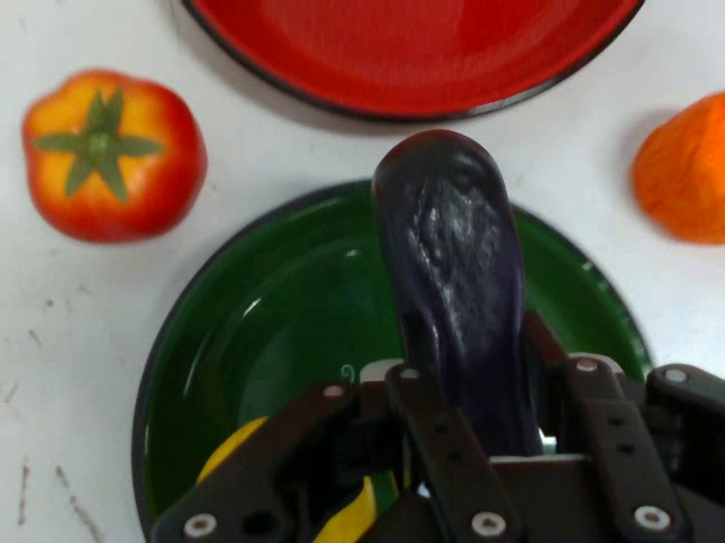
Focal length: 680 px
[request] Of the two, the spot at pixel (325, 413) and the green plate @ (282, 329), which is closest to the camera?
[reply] the spot at pixel (325, 413)
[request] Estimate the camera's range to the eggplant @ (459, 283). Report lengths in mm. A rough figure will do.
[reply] 181 millimeters
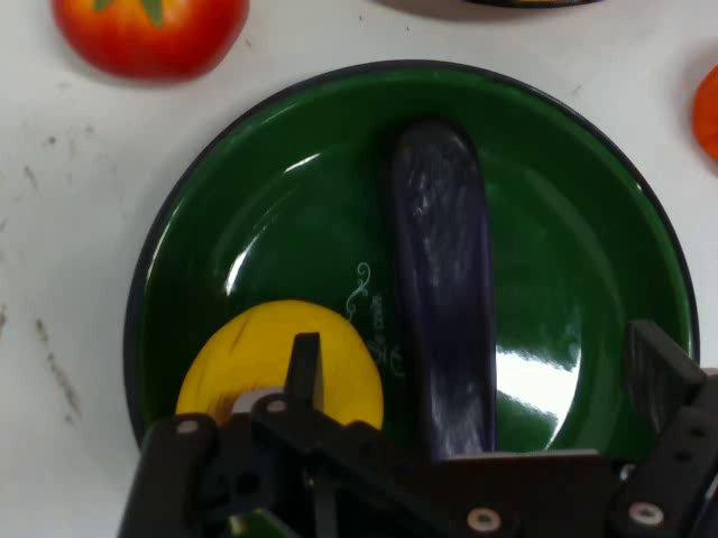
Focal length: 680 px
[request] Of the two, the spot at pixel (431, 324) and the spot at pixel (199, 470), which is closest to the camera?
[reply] the spot at pixel (199, 470)
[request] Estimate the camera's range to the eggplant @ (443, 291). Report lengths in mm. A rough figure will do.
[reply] 251 millimeters
